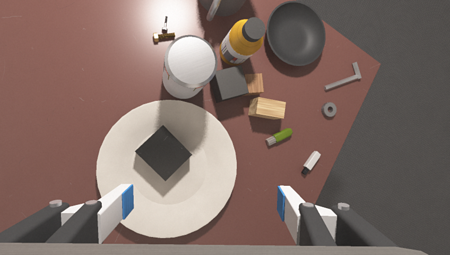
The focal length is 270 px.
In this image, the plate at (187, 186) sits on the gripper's left.
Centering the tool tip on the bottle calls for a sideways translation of 3.6 centimeters to the right.
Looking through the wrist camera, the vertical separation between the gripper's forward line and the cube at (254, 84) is 7.5 centimeters up.
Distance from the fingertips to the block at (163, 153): 26.5 centimeters.
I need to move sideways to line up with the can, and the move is 3.4 centimeters to the left.
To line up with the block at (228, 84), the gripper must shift right.
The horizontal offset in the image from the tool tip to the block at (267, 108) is 8.0 centimeters to the right.
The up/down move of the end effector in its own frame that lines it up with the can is 9.2 centimeters up.
